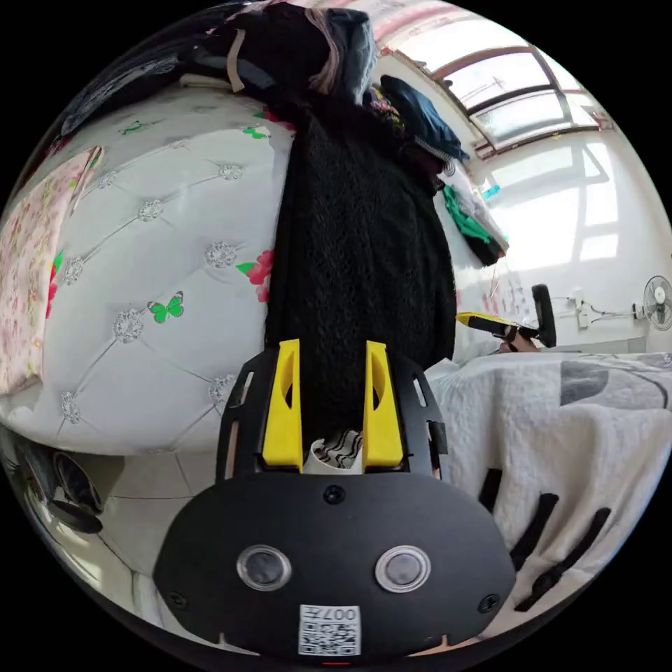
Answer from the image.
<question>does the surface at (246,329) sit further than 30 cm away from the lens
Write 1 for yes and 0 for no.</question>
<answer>0</answer>
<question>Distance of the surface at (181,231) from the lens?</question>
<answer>The photo places the surface at (181,231) at a depth of 17.7 cm.</answer>
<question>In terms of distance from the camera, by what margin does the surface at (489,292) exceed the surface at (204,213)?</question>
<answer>With the surface at (204,213) set to zero depth, the surface at (489,292) sits at 60.1 cm.</answer>
